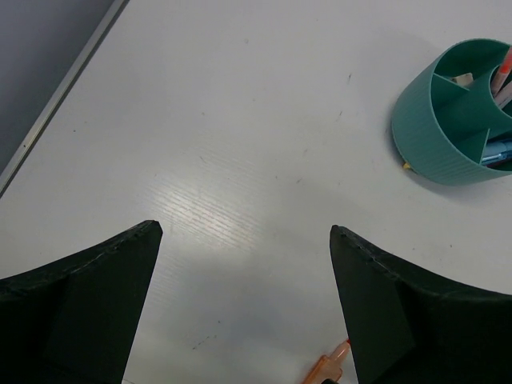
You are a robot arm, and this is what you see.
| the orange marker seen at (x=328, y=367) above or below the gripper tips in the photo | Below. |
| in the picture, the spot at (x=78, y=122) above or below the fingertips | Above. |
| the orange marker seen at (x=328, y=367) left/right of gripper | Right. |
